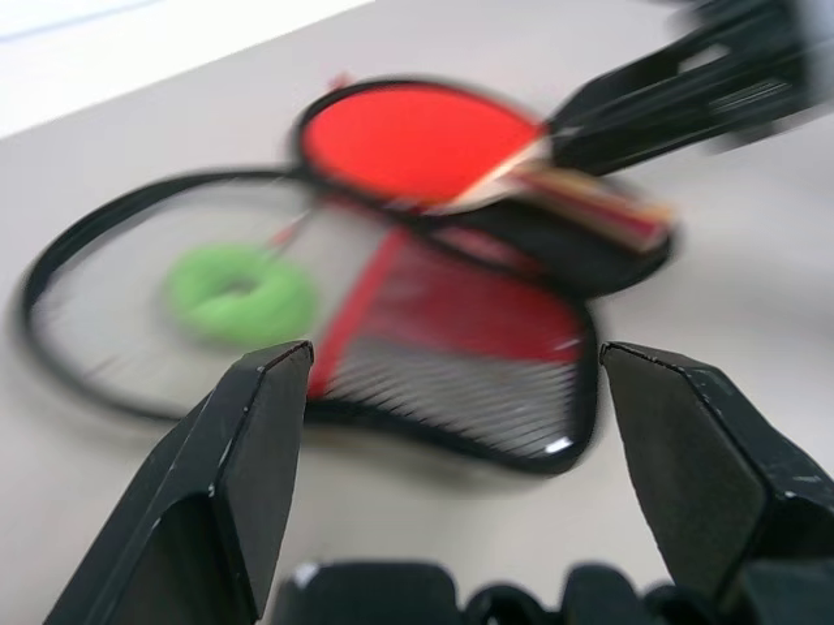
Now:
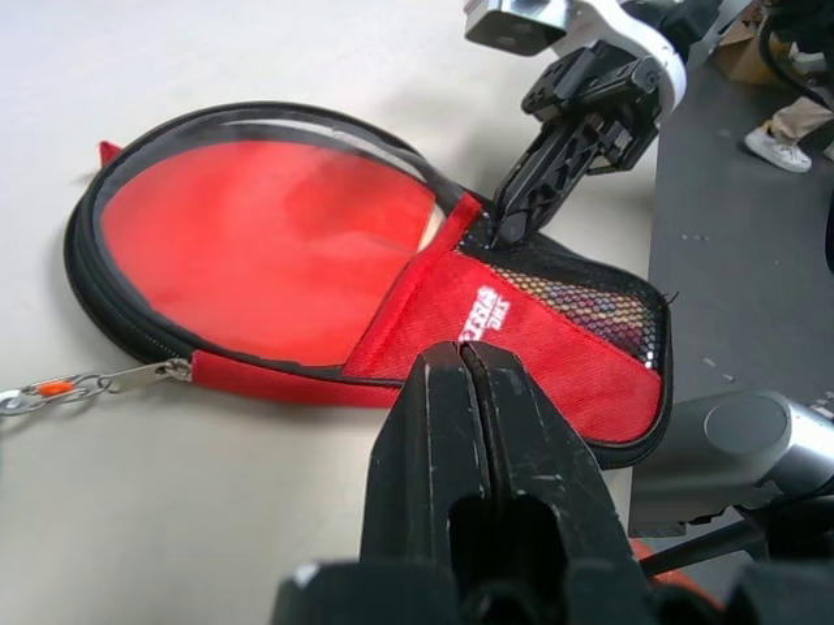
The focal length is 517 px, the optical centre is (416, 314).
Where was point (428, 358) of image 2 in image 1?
on the gripper
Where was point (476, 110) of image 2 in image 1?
[737, 188]
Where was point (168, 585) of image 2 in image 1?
out of view
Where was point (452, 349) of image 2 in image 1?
on the gripper
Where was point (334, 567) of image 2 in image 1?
on the gripper
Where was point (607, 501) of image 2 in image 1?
on the gripper
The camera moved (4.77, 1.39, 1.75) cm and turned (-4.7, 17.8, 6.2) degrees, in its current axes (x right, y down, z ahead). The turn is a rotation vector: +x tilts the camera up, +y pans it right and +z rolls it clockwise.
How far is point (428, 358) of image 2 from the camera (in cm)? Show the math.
In image 1: it moves with the camera, so can't triangulate
Estimated depth: about 8.3 cm
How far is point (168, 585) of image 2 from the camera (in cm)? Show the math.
In image 1: out of view, so can't triangulate
Estimated depth: about 14.9 cm
